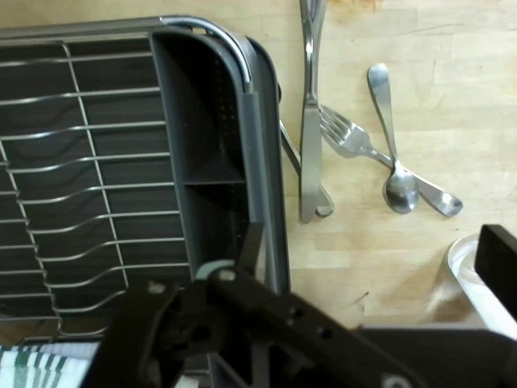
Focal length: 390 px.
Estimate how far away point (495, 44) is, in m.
0.381
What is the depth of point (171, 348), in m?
0.108
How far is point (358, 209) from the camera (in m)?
0.449
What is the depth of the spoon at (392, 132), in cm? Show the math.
Physical size ≈ 16.4 cm
Opposite edges: (383, 63), (403, 213)
Size in the image = √((403 − 383)² + (213 − 63)²) = 151 px
Depth = focal length × physical size / size in the image = 390 × 16.4 / 151 = 42.4 cm
